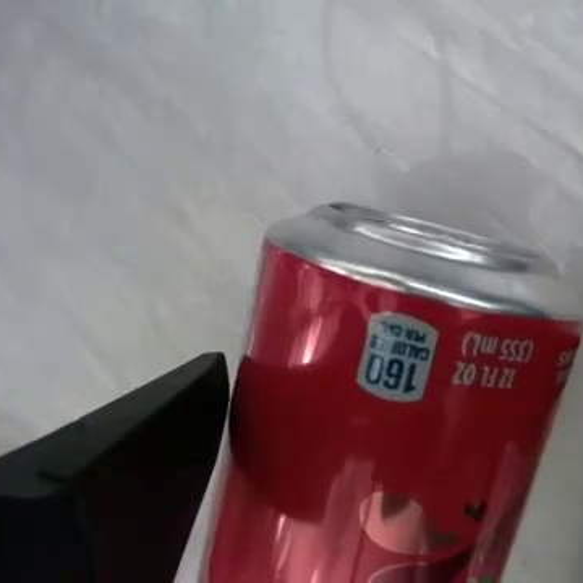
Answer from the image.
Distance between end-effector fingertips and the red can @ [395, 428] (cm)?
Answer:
2.9
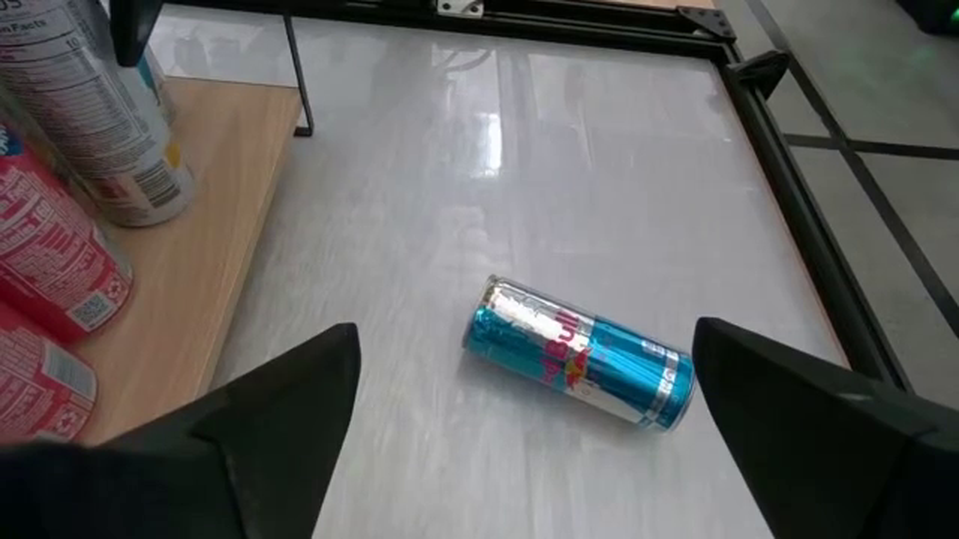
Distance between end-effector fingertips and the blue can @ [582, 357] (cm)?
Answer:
18.9
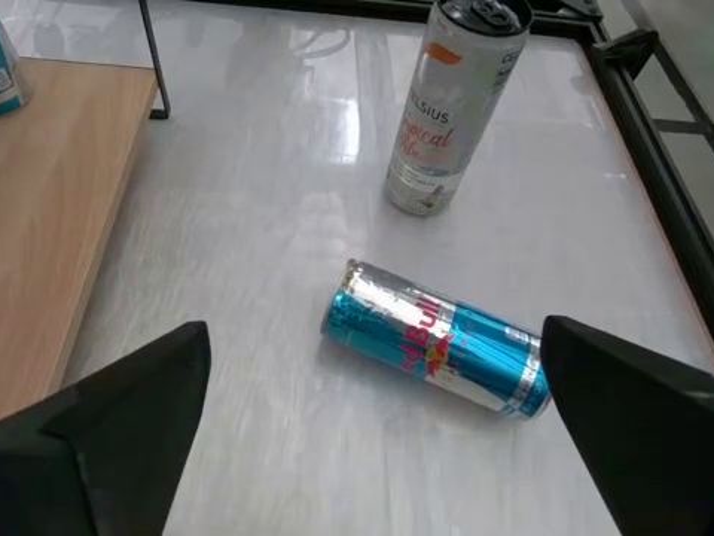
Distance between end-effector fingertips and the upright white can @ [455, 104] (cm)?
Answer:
22.7
